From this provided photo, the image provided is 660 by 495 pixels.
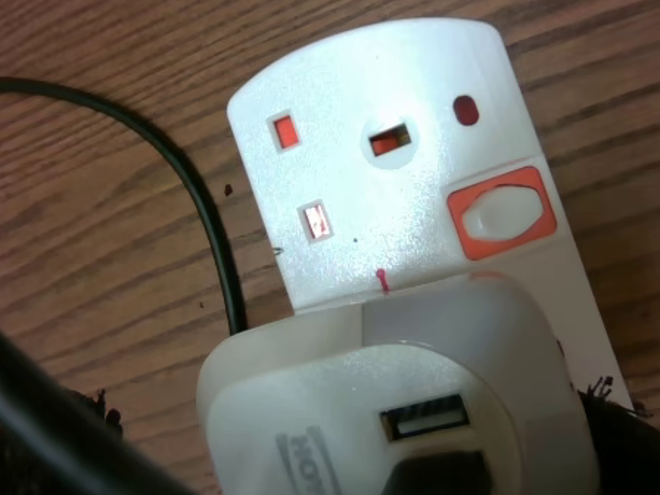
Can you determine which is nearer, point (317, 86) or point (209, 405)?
point (209, 405)

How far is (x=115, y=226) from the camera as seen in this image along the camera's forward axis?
0.518 feet

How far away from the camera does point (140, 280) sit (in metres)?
0.16

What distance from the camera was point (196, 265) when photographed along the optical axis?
0.15 meters

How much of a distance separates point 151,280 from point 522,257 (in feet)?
0.37

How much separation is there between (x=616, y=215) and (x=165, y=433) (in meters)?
0.15

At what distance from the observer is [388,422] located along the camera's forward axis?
0.249 ft

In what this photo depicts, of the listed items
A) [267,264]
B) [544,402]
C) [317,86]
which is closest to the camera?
[544,402]

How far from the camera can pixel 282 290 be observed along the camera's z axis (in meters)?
0.14

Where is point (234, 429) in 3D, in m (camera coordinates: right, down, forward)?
(-0.017, 0.032, 0.084)

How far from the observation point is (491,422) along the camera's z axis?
0.07m

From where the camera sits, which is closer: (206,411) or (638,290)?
(206,411)

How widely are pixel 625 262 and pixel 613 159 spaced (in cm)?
2.6

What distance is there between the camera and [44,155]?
0.536 ft

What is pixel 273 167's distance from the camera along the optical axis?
0.372ft

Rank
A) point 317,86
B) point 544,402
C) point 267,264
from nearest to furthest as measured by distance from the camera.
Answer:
point 544,402 → point 317,86 → point 267,264

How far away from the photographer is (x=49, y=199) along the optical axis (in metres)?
0.17

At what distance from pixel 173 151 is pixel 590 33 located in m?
0.12

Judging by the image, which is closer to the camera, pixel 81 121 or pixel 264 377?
pixel 264 377

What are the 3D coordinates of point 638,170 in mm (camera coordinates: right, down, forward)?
(75, -19, 114)

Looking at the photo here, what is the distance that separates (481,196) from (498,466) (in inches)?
2.13

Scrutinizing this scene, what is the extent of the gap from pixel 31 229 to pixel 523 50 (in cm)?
16.7

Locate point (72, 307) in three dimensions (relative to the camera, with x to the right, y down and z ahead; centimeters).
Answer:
(-8.9, 2.1, 16.6)
